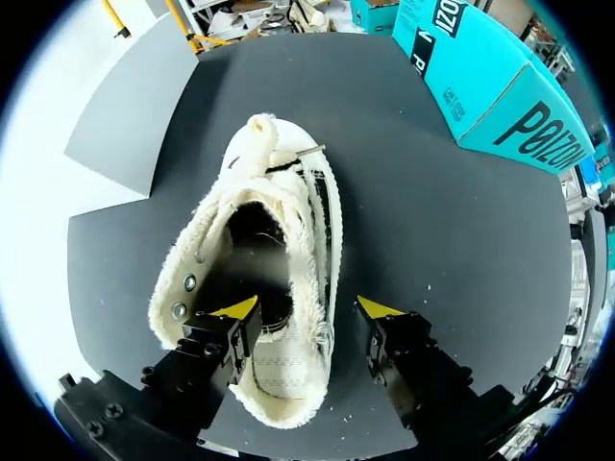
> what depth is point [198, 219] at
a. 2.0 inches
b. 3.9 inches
b.
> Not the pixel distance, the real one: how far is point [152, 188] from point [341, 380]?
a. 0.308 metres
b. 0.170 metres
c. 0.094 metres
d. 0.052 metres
a.
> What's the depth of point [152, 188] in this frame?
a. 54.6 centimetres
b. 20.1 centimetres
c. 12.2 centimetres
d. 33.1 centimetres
b.
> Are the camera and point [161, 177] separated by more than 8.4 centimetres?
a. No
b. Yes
b.
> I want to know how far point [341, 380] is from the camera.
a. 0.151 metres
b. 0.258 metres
a.
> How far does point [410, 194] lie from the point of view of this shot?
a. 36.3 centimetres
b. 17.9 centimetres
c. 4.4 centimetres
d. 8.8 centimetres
b.
